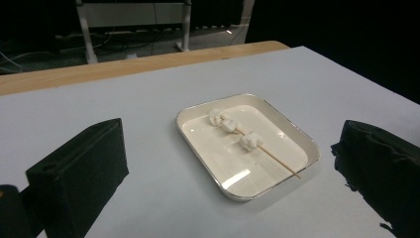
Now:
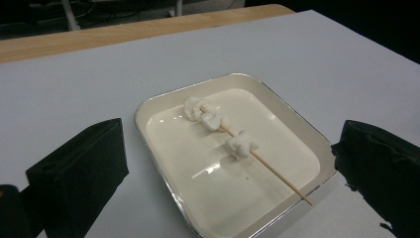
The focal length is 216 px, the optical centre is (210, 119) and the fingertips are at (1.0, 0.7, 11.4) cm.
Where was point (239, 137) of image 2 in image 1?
[249, 135]
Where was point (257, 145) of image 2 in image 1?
[262, 141]
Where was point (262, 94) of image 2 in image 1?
[264, 109]
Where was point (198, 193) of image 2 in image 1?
[222, 173]
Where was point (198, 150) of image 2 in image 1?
[220, 145]
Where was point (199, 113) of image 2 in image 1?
[220, 120]
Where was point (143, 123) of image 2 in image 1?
[180, 126]
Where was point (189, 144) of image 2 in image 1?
[213, 141]
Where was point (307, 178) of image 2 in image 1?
[298, 165]
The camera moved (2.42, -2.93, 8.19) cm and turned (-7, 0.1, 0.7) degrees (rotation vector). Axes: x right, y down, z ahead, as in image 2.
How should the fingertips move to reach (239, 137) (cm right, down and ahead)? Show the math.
In image 1: (249, 135)
Lens distortion: small
Corrected for the turn = (249, 135) rotated by (7, -0.1, -0.7) degrees = (249, 108)
Parallax in y = 108 - 137 = -29 px
Pixels from centre = 108 - 119 = -11 px
Depth = (focal length * move down - pixels from centre * move ahead) / parallax = (216 * (-2.93) - (-11) * 8.19) / (-29) = (-632.88 - (-90.09)) / (-29) = -542.79 / (-29) = 18.7 cm
Right of the camera = (x - centre x) * depth / focal length = (239 - 210) * 18.7 / 216 = 2.5 cm
Down from the camera = (y - centre y) * depth / focal length = (137 - 119) * 18.7 / 216 = 1.6 cm
Offset = (right, down, depth) - fingertips = (2.5, 1.6, 18.7) - (1.0, 0.7, 11.4) = (1.5, 0.9, 7.3) cm
Between the fingers? no
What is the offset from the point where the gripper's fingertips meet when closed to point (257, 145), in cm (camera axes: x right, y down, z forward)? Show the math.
In image 1: (262, 141)
Lens distortion: small
Corrected for the turn = (262, 141) rotated by (7, -0.1, -0.7) degrees = (261, 114)
Parallax in y = 114 - 145 = -31 px
Pixels from centre = 114 - 119 = -5 px
Depth = (focal length * move down - pixels from centre * move ahead) / parallax = (216 * (-2.93) - (-5) * 8.19) / (-31) = (-632.88 - (-40.95)) / (-31) = -591.93 / (-31) = 19.1 cm
Right of the camera = (x - centre x) * depth / focal length = (257 - 210) * 19.1 / 216 = 4.2 cm
Down from the camera = (y - centre y) * depth / focal length = (145 - 119) * 19.1 / 216 = 2.3 cm
Offset = (right, down, depth) - fingertips = (4.2, 2.3, 19.1) - (1.0, 0.7, 11.4) = (3.2, 1.6, 7.7) cm
Between the fingers? no
